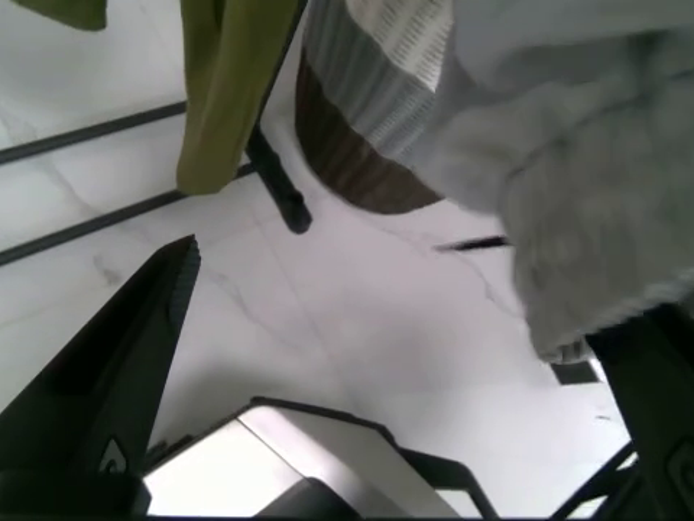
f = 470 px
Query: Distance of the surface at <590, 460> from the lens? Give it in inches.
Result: 37
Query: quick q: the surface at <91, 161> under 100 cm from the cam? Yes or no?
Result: Yes
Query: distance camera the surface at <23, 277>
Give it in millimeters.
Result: 640
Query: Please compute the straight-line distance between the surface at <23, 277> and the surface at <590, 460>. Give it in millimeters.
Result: 1053
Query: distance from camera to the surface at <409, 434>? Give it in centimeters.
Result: 80
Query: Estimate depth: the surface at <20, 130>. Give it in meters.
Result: 0.69
